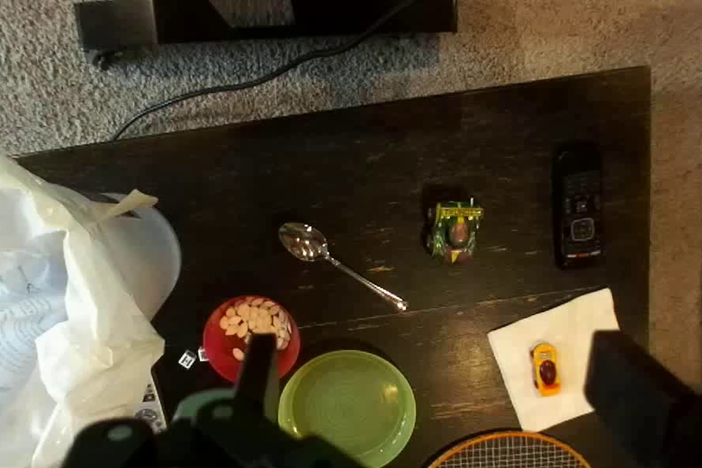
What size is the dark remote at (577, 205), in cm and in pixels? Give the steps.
Actual size ~ 15.0 cm
Opposite edges: (576, 143), (578, 265)
Size in pixels = sqrt((578 - 576)**2 + (265 - 143)**2) = 122 px
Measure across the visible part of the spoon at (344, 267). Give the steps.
Actual size ~ 19.3 cm
Opposite edges: (281, 227), (406, 306)
Size in pixels = sqrt((406 - 281)**2 + (306 - 227)**2) = 148 px
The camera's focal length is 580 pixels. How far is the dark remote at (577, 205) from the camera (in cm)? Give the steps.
Depth = focal length * actual size / size in pixels = 580 * 15.0 / 122 = 71.3 cm
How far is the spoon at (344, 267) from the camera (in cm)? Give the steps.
Depth = focal length * actual size / size in pixels = 580 * 19.3 / 148 = 75.6 cm
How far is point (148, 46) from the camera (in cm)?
95.8
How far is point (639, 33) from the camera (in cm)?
108.0
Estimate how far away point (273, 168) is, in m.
0.714
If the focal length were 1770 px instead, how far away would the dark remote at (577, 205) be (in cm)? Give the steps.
Depth = focal length * actual size / size in pixels = 1770 * 15.0 / 122 = 217.6 cm
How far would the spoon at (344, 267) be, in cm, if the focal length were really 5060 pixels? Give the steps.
Depth = focal length * actual size / size in pixels = 5060 * 19.3 / 148 = 659.9 cm
